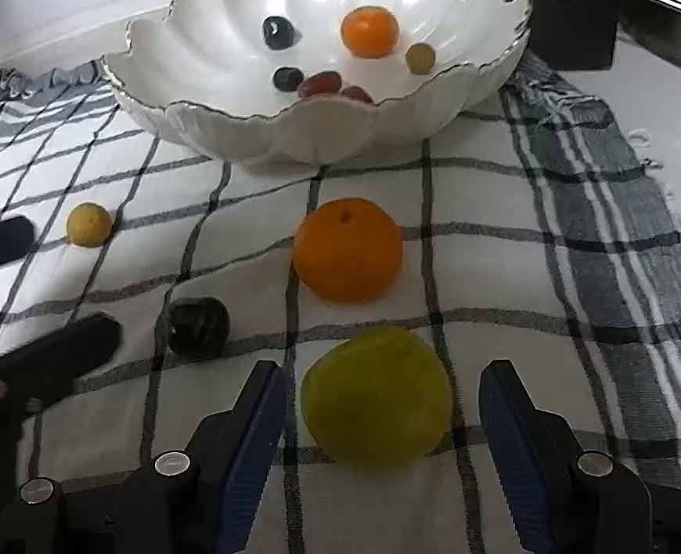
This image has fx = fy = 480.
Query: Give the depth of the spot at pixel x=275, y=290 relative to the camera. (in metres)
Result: approx. 0.219 m
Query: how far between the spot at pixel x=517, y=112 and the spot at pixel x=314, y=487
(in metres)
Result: approx. 0.256 m
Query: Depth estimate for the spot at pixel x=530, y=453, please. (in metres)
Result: approx. 0.080 m
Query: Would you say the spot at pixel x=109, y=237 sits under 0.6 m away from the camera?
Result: yes
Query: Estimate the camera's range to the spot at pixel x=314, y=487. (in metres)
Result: approx. 0.160 m
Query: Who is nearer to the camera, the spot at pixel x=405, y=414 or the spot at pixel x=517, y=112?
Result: the spot at pixel x=405, y=414
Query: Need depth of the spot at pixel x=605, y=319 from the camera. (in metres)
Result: approx. 0.186 m
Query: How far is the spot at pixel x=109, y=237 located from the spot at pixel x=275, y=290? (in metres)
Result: approx. 0.115 m
